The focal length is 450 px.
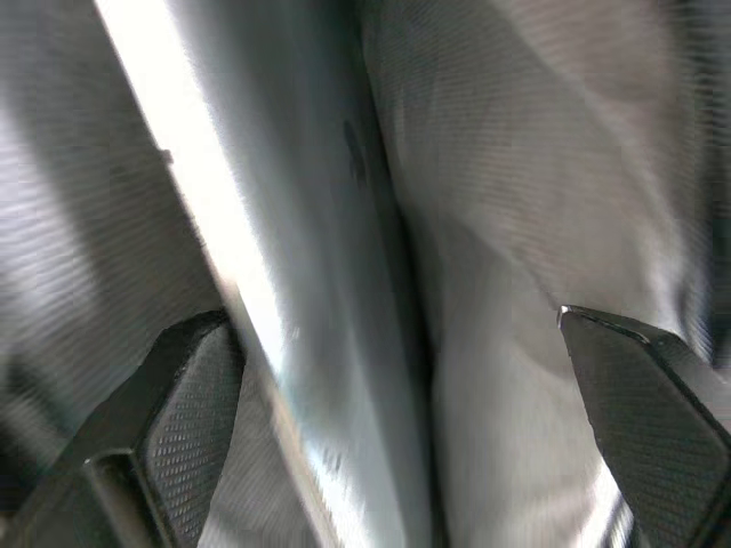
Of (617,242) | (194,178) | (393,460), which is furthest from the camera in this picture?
(393,460)

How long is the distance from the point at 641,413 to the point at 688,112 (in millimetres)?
52

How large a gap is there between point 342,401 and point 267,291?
37mm

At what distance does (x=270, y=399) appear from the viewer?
0.087 meters

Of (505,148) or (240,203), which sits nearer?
(240,203)

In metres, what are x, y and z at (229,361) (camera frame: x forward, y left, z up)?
(0.085, 0.026, -0.017)

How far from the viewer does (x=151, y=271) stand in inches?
3.60

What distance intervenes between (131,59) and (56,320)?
4.9cm

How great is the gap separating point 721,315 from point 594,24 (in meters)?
0.066

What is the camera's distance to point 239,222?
77 mm

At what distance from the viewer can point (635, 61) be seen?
74 mm

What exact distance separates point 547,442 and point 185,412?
0.352ft

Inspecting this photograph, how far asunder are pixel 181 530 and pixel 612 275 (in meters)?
0.095

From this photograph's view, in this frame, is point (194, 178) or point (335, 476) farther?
point (335, 476)

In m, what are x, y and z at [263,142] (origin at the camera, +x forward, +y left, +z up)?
(0.086, 0.020, 0.025)

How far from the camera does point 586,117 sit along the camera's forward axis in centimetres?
8.7

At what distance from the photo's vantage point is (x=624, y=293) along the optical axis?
9.7 cm

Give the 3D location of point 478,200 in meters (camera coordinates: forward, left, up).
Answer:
(0.119, -0.030, 0.019)

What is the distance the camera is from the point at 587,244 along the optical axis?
0.099m

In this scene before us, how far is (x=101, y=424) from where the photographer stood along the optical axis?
0.061m

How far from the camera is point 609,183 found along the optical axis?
90 mm

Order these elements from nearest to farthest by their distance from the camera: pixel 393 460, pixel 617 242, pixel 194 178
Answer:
pixel 194 178, pixel 617 242, pixel 393 460

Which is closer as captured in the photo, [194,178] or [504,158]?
[194,178]
